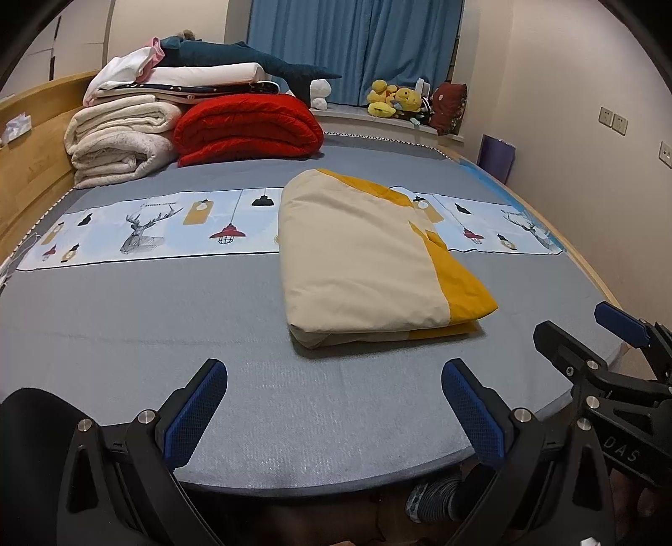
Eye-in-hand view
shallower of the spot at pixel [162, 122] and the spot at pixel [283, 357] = spot at pixel [283, 357]
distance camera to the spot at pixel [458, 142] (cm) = 132.4
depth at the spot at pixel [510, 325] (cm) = 39.2
